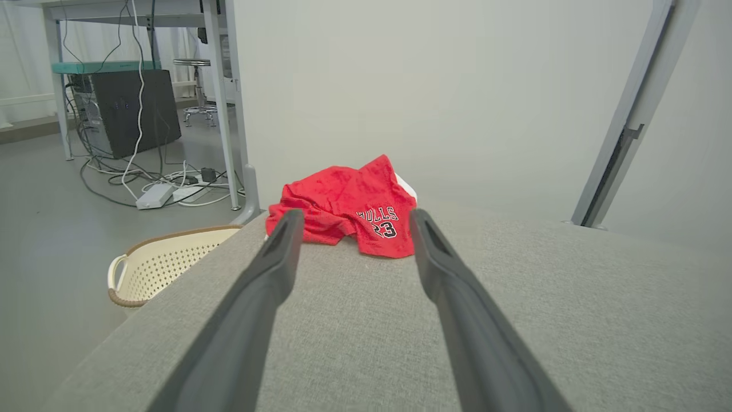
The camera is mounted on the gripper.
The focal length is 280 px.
pixel column 474, row 48-pixel column 139, row 88 closer to camera ... pixel column 474, row 48
pixel column 338, row 203 camera distance (mm) ... 425
pixel column 521, row 131 depth estimate (mm) ... 673
front-most of pixel column 255, row 86, pixel column 330, row 298 ... pixel column 330, row 298
pixel column 637, row 117 distance to camera (mm) ... 597
